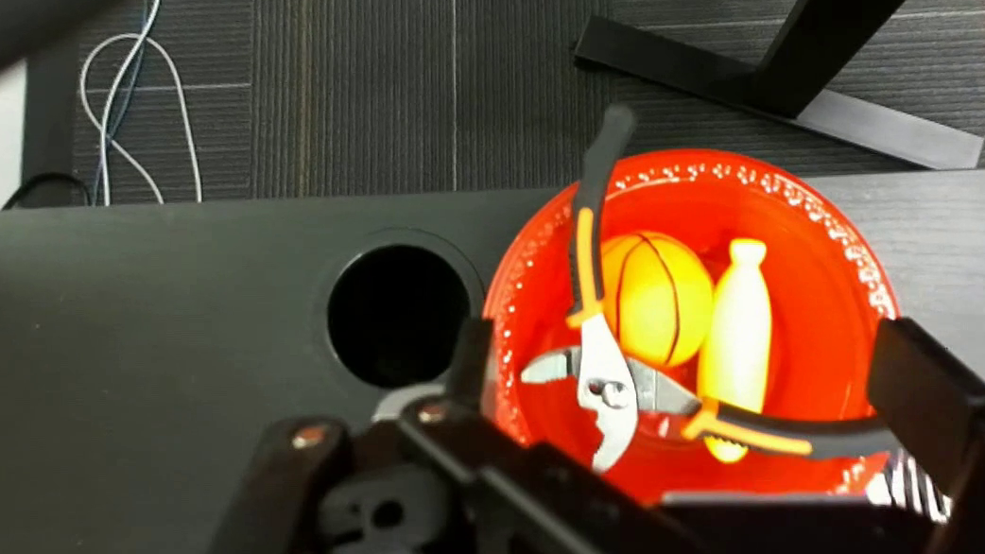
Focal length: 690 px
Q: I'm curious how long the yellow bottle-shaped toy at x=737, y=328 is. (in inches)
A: 3 inches
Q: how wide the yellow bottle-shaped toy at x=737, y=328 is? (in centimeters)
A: 3 centimeters
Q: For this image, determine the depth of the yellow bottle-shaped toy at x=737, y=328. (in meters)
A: 0.29 meters
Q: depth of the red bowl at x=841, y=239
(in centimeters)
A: 29 centimeters
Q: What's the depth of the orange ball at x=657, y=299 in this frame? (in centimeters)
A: 28 centimeters
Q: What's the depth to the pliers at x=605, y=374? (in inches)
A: 11 inches
